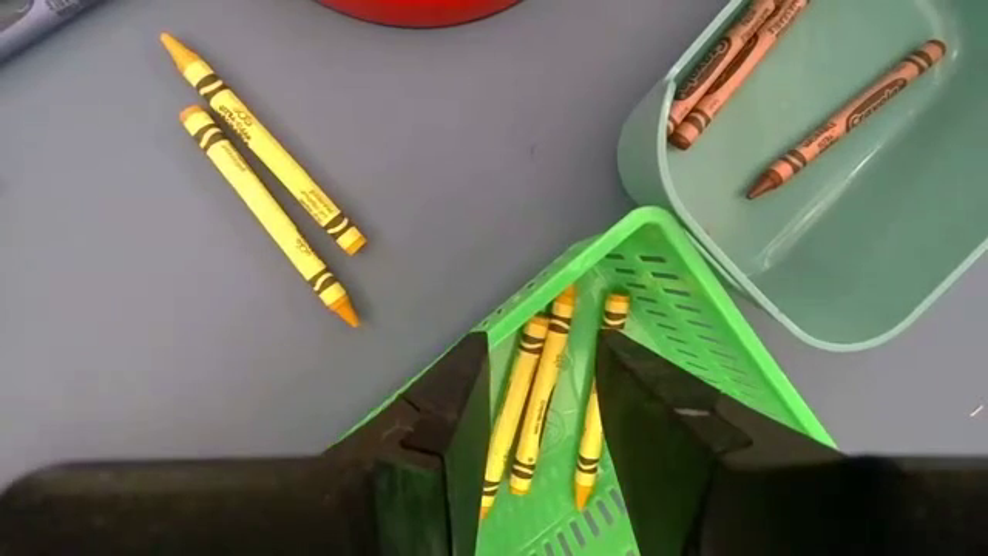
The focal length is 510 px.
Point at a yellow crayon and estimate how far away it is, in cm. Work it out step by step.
Location: (227, 105)
Opposite edges: (163, 34), (359, 248)
Span in pixels = sqrt((359 - 163)**2 + (248 - 34)**2) = 290 px
Real span ~ 9.2 cm
Depth = focal length * real span / span in pixels = 510 * 9.2 / 290 = 16.2 cm
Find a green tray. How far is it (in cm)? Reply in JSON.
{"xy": [642, 260], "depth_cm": 16.4}
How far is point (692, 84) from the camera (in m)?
0.181
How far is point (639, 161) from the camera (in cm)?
15.4
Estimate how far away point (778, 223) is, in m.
0.200
